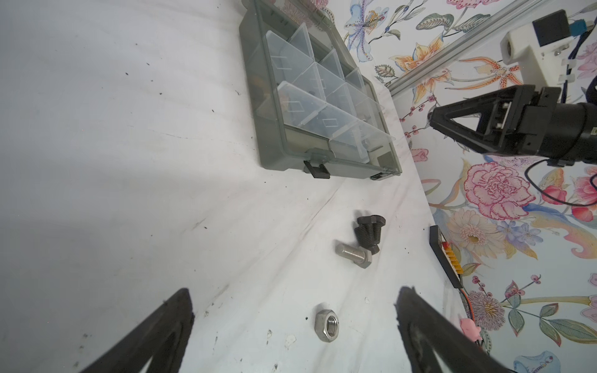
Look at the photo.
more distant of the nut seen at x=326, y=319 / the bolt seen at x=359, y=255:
bolt
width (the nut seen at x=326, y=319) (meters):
0.03
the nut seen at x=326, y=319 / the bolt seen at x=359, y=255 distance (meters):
0.09
